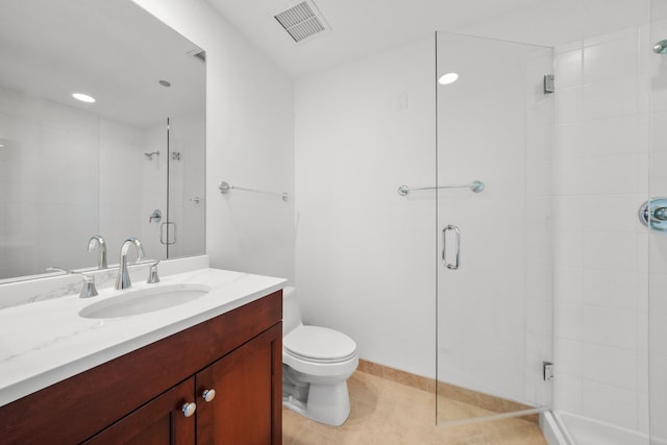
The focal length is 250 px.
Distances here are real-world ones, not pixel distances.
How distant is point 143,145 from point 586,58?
2.18m

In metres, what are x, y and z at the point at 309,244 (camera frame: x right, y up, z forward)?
(-0.20, -0.18, 2.03)

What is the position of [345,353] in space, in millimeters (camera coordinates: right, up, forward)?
(65, -707, 1319)

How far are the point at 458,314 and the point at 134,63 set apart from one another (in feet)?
6.52

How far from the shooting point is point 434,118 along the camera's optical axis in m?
1.58

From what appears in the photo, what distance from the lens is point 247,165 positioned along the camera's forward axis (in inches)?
63.2

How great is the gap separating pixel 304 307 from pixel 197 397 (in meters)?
1.41

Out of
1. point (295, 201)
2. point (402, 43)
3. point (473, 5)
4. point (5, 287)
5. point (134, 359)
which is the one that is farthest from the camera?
point (295, 201)

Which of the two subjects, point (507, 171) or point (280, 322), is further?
point (507, 171)

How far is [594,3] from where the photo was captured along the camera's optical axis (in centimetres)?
123

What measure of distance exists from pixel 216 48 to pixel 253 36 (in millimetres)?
331

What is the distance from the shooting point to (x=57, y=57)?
867mm

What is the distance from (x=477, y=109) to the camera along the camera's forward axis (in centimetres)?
134

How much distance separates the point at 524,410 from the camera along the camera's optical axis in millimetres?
1295

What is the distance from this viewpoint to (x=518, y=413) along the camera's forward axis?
129 cm

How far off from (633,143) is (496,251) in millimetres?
768

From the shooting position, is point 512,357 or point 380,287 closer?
point 512,357

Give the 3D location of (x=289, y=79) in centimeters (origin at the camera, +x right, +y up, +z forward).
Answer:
(-37, 118, 202)

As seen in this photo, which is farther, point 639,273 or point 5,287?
point 639,273

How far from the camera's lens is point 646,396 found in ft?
3.71

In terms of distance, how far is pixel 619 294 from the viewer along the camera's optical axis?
1179 mm

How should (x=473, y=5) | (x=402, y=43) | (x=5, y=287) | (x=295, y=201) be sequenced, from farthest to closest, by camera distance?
(x=295, y=201) → (x=402, y=43) → (x=473, y=5) → (x=5, y=287)

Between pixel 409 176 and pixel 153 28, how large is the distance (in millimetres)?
1548
